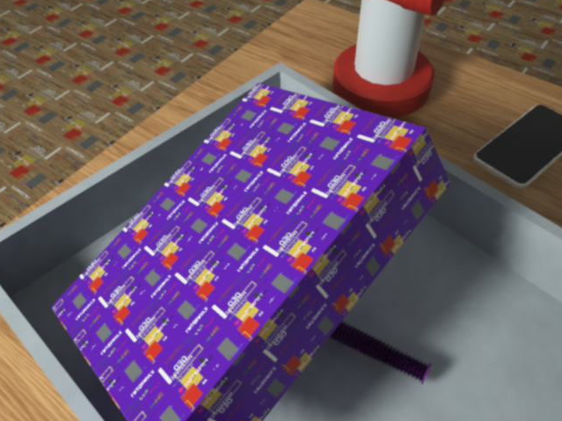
Input: Of the box seen at [249, 260] and the phone seen at [529, 146], is the latter farther from the camera?
A. No
B. Yes
Output: B. Yes
Input: What's the extra depth of point [200, 5] beyond the bolt seen at [380, 351]?
A. 638.4 centimetres
B. 198.3 centimetres
C. 1145.4 centimetres
D. 355.8 centimetres
Output: B. 198.3 centimetres
Input: How far off is point [556, 215] from whoever took this picture?
A. 60.2 centimetres
B. 29.2 centimetres
Output: A. 60.2 centimetres
Input: What's nearer the camera in this picture, point [470, 289] or point [163, 28]?
A. point [163, 28]
B. point [470, 289]
Output: B. point [470, 289]
